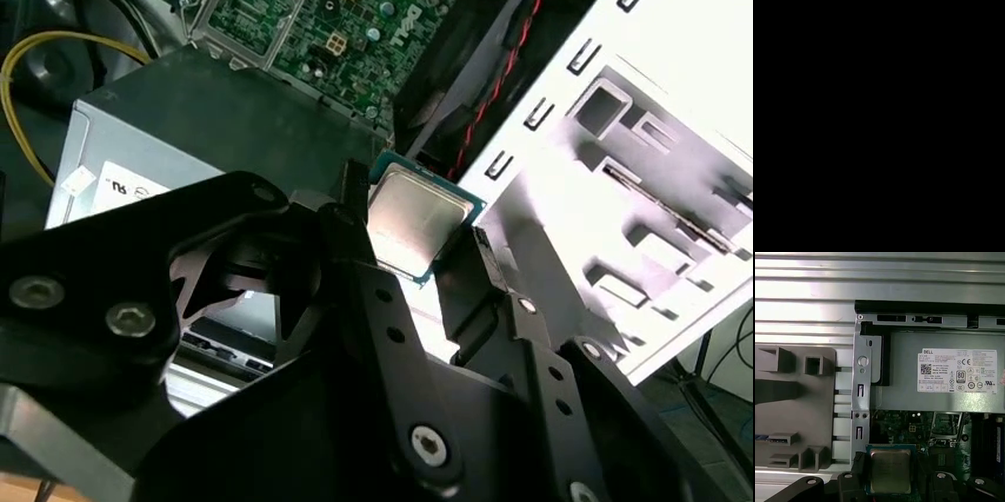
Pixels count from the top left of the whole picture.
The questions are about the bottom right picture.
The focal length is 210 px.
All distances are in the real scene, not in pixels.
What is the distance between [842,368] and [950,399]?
0.213 meters

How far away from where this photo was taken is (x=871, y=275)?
1.210 feet

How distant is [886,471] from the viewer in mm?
145

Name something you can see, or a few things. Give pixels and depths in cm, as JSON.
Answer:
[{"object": "cpu", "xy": [890, 467], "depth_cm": 14.5}]

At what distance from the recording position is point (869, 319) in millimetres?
193

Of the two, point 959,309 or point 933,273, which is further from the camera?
point 933,273

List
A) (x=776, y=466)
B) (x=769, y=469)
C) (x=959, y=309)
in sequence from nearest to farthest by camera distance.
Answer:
(x=959, y=309), (x=776, y=466), (x=769, y=469)

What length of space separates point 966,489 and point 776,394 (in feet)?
0.843

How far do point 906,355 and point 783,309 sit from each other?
0.277m

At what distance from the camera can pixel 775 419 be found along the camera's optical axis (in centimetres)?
34.9

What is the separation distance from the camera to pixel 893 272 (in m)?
0.369

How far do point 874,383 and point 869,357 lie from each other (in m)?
0.024

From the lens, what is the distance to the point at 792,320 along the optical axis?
365 millimetres

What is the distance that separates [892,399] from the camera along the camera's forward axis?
19.9 cm

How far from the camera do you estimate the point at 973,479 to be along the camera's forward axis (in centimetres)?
10.5

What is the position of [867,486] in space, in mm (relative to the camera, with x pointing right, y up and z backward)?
(-9, -78, -146)

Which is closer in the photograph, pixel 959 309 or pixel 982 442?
pixel 959 309

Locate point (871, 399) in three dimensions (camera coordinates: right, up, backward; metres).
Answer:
(-0.008, -0.021, -0.195)
